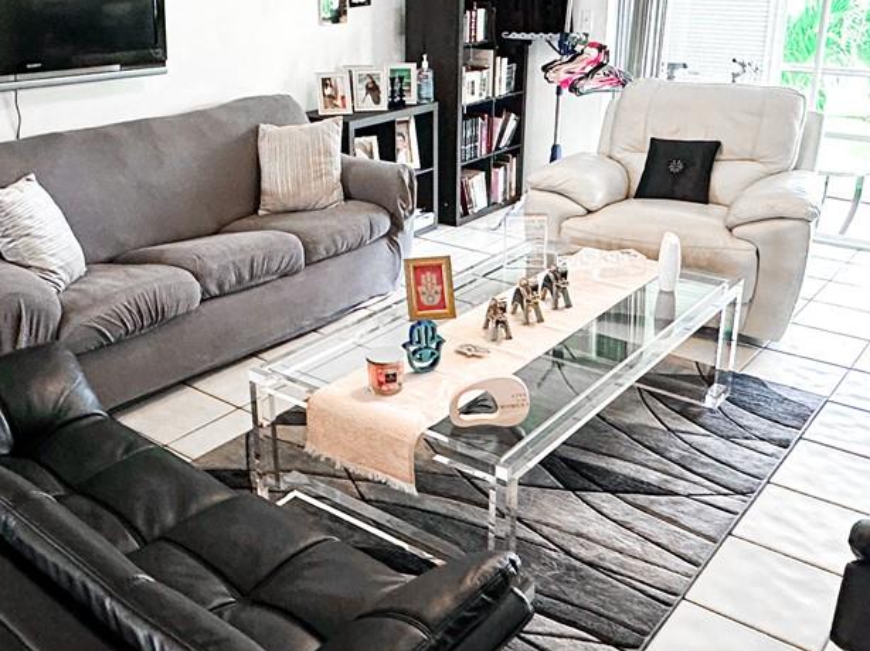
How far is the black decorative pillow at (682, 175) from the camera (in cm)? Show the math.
Edges: (634, 196), (719, 143)
Actual size ≈ 45.7 cm
Size in pixels = √((719 - 634)² + (196 - 143)²) = 100 px
Focal length ≈ 890 px
Distance from the camera = focal length × actual size / size in pixels = 890 × 45.7 / 100 = 406.7 cm
